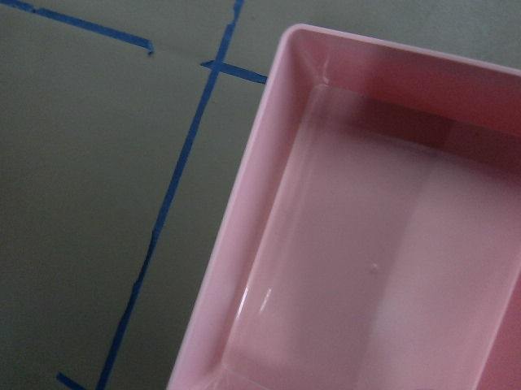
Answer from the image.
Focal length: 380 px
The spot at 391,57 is 3.3 inches above the tabletop.
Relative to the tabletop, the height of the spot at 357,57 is 2.8 inches.
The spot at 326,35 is 3.8 inches above the tabletop.
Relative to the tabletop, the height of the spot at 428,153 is 0.0 inches.
